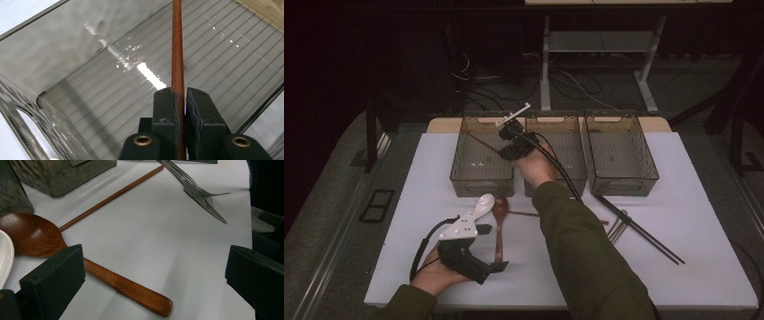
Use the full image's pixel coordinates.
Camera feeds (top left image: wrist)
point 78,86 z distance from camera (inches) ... 8.7
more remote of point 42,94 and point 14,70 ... point 42,94
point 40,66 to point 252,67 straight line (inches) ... 7.9
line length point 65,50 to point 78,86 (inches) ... 1.5
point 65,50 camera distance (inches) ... 8.1
